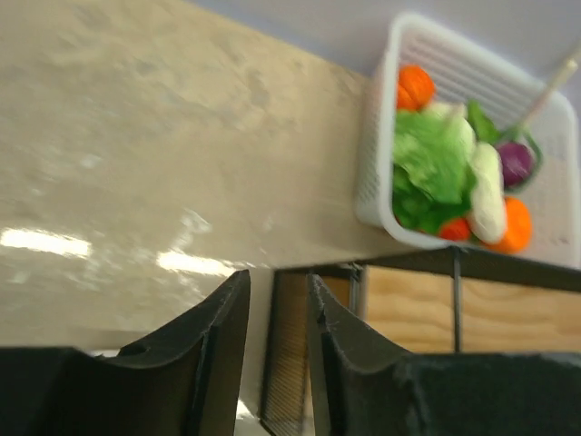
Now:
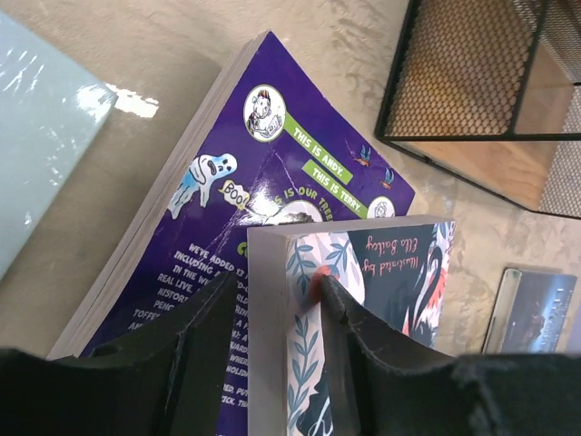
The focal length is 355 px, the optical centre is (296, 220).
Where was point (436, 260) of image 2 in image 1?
out of view
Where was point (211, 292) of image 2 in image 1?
on the gripper
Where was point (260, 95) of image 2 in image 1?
out of view
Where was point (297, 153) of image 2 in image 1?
out of view
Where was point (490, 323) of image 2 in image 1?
out of view
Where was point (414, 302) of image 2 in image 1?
out of view
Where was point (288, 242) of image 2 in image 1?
out of view
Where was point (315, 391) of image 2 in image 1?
out of view
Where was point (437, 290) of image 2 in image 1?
out of view
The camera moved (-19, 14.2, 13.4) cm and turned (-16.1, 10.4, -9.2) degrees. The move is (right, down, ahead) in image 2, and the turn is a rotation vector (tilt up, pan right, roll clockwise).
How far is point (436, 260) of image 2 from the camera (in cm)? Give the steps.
Match in image 1: out of view, so can't triangulate
Depth by eye ≈ 20.4 cm
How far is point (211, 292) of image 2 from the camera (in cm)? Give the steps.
Match in image 1: it moves with the camera, so can't triangulate
Depth by eye ≈ 11.5 cm
